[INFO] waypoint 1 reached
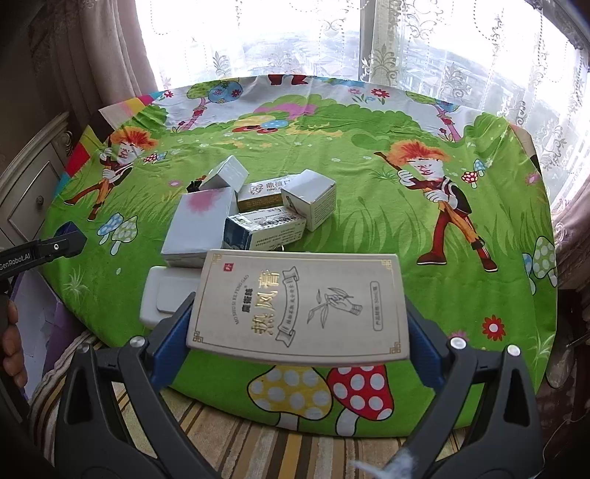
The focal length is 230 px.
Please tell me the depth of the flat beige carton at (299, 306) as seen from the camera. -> Somewhere near 9.0cm.
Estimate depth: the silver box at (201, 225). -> Its depth is about 20.6cm.
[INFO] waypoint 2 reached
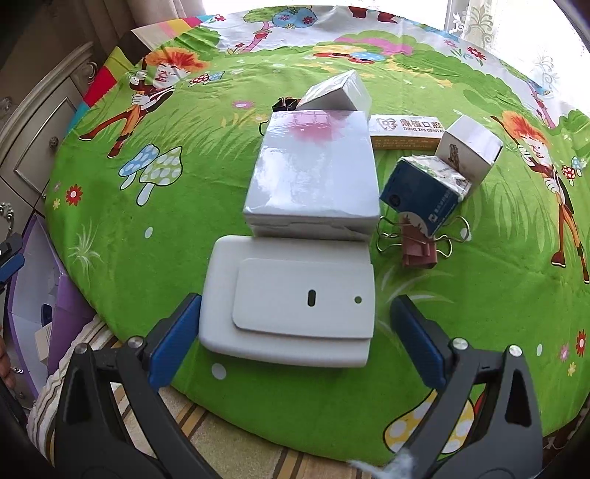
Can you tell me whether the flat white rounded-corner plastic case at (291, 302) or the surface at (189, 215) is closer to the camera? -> It's the flat white rounded-corner plastic case at (291, 302).
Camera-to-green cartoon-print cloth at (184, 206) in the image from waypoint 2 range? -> 15.6cm.
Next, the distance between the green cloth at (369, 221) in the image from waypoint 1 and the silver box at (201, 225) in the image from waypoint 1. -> ~17.8cm
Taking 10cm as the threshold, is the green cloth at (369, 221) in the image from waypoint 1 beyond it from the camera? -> Yes.
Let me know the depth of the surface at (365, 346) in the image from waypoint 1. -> The depth is 7.7cm.
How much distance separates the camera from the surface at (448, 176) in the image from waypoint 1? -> The depth is 29.6cm.
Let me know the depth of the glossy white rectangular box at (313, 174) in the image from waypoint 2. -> 11.3cm or so.
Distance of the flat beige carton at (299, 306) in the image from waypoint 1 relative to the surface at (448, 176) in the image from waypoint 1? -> Roughly 33.5cm.
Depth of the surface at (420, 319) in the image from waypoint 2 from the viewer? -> It's roughly 8.3cm from the lens.
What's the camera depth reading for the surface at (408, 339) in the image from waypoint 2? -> Somewhere near 8.5cm.
